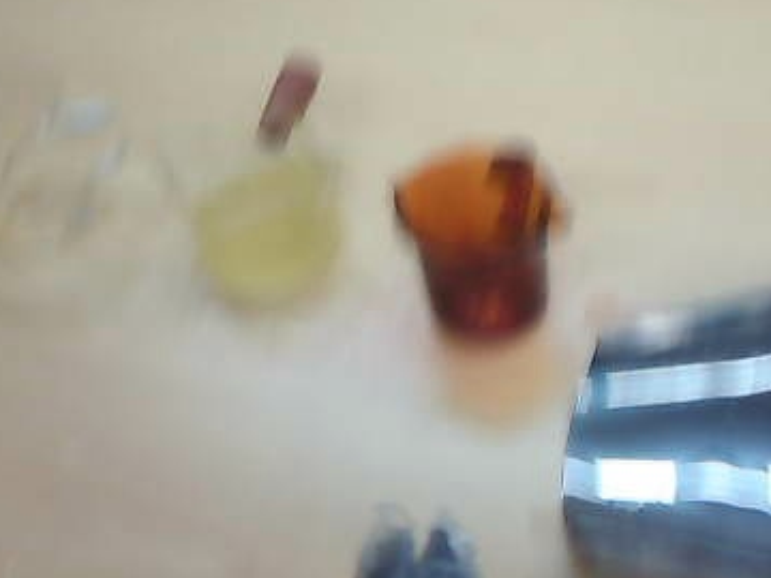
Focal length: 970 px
The width of the cup at <478, 210> is 5 centimeters.
